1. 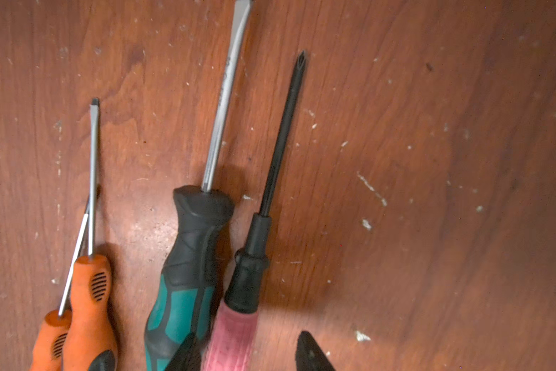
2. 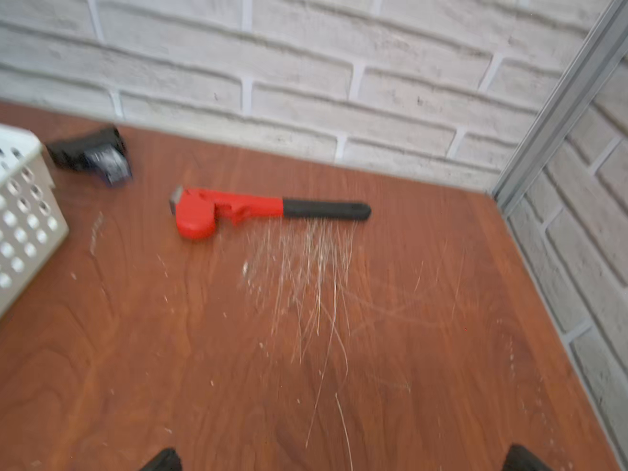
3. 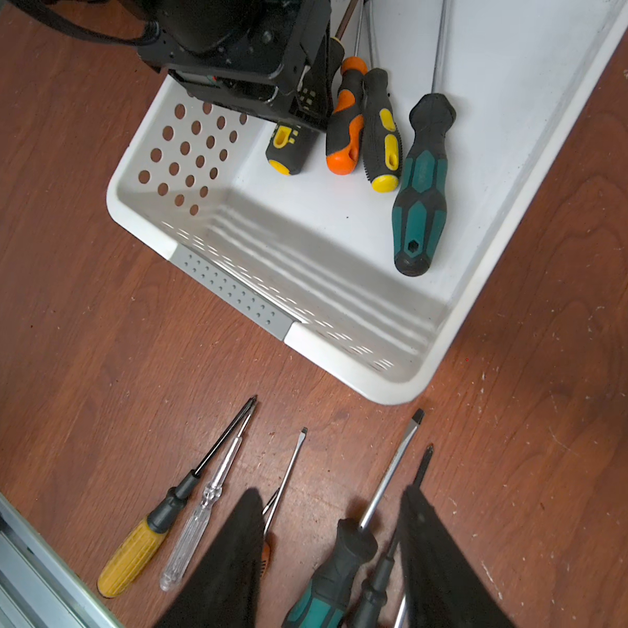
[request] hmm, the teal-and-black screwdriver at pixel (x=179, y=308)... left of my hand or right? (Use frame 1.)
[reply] Going by the photo, left.
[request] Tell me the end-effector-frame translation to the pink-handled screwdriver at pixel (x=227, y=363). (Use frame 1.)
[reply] Should be 0.9 cm to the left, 2.1 cm down and 0.7 cm forward.
